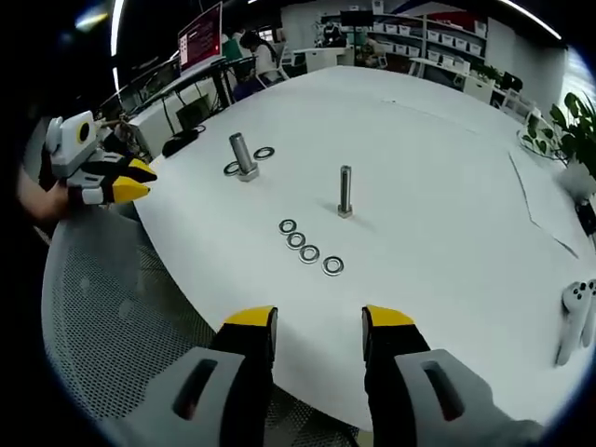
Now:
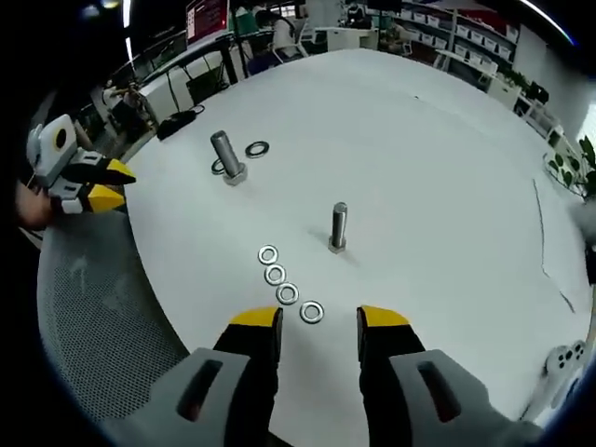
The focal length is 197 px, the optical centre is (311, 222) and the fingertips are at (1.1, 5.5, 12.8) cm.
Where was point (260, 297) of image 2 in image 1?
[284, 262]
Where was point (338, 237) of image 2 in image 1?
[345, 199]
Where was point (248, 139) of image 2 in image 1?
[255, 145]
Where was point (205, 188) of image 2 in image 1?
[221, 186]
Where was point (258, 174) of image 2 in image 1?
[268, 172]
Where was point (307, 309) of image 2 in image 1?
[329, 263]
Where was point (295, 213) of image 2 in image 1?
[306, 194]
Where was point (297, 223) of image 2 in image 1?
[308, 200]
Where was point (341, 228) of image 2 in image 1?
[347, 189]
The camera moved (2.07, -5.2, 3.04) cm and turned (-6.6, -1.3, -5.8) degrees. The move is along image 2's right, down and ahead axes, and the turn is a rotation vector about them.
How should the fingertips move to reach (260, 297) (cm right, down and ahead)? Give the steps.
Same point in image 1: (284, 262)
Lens distortion: too large to triangulate
Estimated depth ≈ 16.0 cm
Right of the camera ≈ -4.5 cm
Down from the camera ≈ 6.6 cm
From the fingertips = (right, down, depth) - fingertips = (-4.5, 6.6, 16.0) - (1.1, 5.5, 12.8) = (-5.6, 1.1, 3.2) cm
Would closing now pinch that exact spot? no
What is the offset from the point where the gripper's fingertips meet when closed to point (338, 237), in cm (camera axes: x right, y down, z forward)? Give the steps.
Same point in image 1: (345, 199)
Lens distortion: small
Corrected for the turn = (345, 199) rotated by (6.6, 1.3, 5.8) degrees = (354, 179)
Parallax in y = 179 - 237 = -58 px
Pixels from centre = 179 - 222 = -43 px
Depth = (focal length × move down - pixels from centre × move ahead) / parallax = (197 × (-5.2) - (-43) × 3.04) / (-58) = (-1024.4 - (-130.72)) / (-58) = -893.68 / (-58) = 15.4 cm
Right of the camera = (x - centre x) × depth / focal length = (338 - 311) × 15.4 / 197 = 2.1 cm
Down from the camera = (y - centre y) × depth / focal length = (237 - 222) × 15.4 / 197 = 1.2 cm
From the fingertips = (right, down, depth) - fingertips = (2.1, 1.2, 15.4) - (1.1, 5.5, 12.8) = (1.0, -4.3, 2.6) cm
Would closing now pinch that exact spot? no
